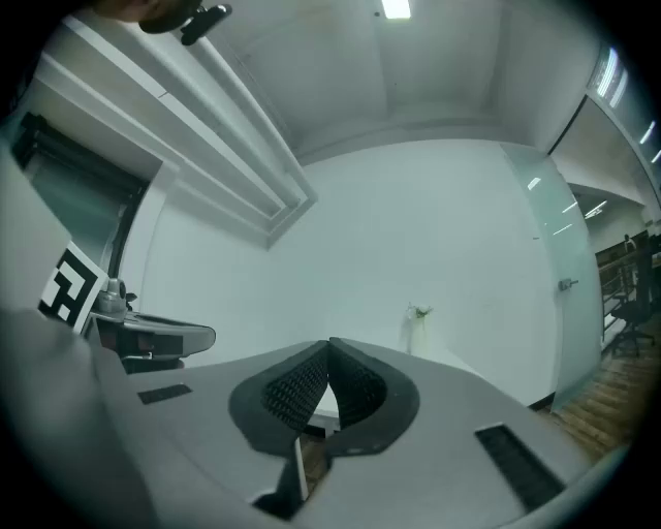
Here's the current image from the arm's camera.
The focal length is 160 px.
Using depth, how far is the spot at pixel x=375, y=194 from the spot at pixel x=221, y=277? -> About 1332 mm.
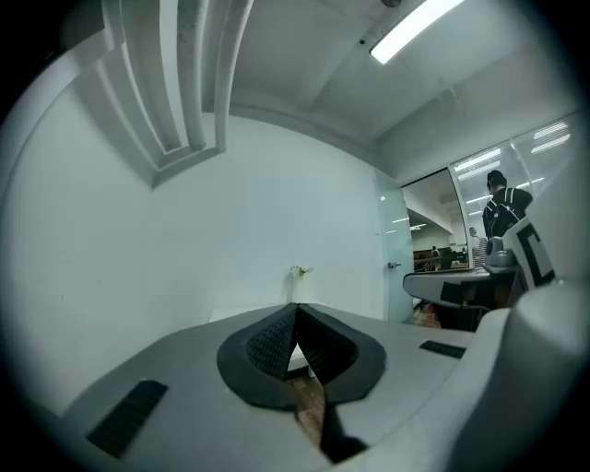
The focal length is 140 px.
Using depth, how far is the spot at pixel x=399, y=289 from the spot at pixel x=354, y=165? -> About 1899 mm.
